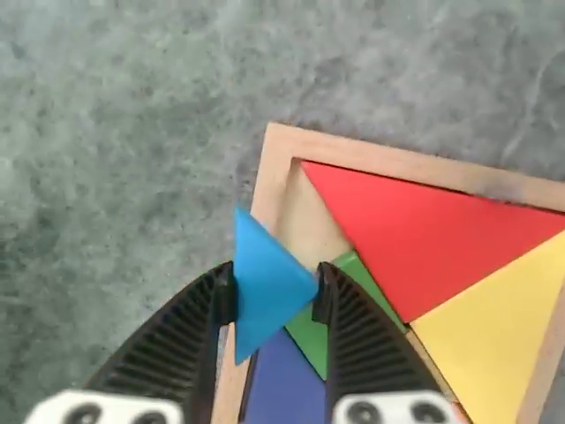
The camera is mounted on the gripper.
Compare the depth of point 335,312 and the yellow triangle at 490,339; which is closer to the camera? point 335,312
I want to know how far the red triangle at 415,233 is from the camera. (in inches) 5.3
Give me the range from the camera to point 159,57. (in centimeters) 13.6
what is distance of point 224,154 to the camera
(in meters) 0.141
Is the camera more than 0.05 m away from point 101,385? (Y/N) Y
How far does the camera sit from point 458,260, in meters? 0.136
